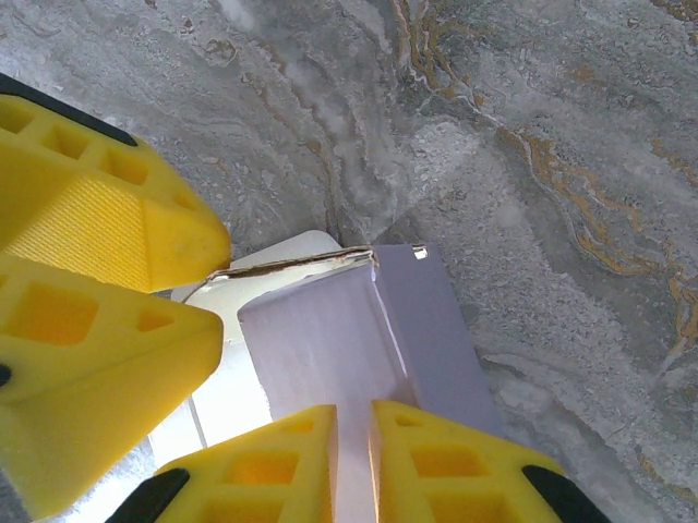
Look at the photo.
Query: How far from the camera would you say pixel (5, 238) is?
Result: That's 96mm.
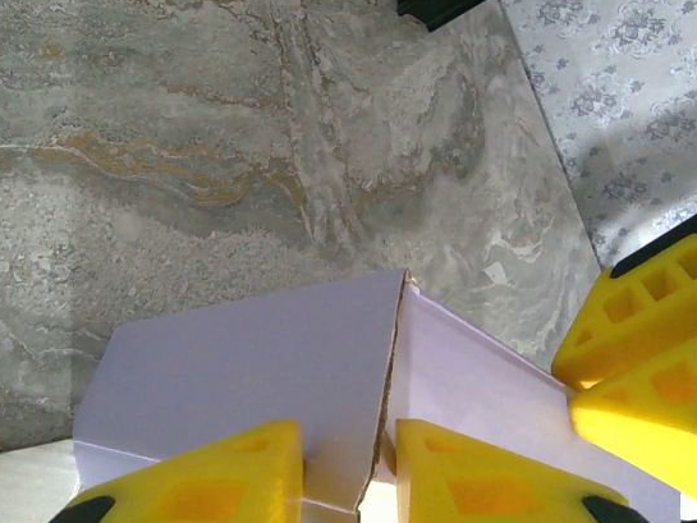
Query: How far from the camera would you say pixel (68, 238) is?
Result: That's 187mm.
